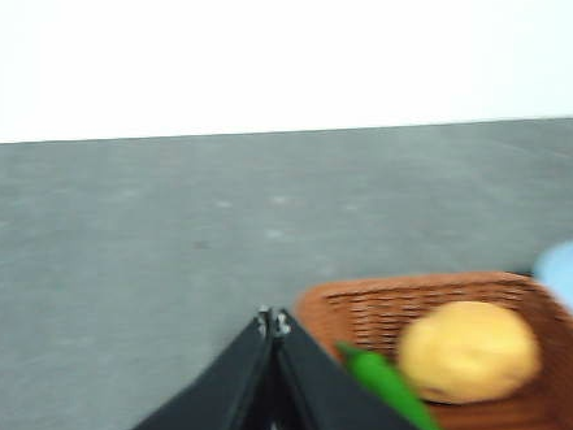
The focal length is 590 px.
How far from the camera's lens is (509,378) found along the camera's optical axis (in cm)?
38.5

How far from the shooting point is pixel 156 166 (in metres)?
0.730

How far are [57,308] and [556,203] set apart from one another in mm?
541

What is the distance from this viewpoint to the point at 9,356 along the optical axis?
44.8cm

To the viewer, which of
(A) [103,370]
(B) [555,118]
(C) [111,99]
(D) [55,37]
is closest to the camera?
(A) [103,370]

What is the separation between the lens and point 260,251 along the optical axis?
0.580 metres

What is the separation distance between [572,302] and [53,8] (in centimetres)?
63.9

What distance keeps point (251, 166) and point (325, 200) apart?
0.119 meters

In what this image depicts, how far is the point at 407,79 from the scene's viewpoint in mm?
835

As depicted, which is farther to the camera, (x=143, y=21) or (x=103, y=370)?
(x=143, y=21)

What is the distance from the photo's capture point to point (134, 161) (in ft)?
2.426

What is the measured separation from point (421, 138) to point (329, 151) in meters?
0.141

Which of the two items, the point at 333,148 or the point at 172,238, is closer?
the point at 172,238

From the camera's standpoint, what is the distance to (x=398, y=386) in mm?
381

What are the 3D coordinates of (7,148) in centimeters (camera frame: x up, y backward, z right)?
(8.6, -76.2, -36.3)

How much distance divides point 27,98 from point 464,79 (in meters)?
0.595

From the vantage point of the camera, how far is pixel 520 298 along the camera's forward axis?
0.447 meters

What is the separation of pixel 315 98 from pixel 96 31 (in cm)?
29.7

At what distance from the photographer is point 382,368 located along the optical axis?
39.4 centimetres

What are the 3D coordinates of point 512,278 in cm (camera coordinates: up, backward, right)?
(-4.8, -44.8, 16.9)

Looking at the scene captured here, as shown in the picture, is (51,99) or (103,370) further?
(51,99)

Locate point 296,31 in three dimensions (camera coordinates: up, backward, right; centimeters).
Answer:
(23.9, -76.8, 1.3)

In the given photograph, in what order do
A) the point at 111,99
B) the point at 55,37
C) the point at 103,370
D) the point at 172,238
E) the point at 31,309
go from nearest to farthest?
1. the point at 103,370
2. the point at 31,309
3. the point at 172,238
4. the point at 55,37
5. the point at 111,99
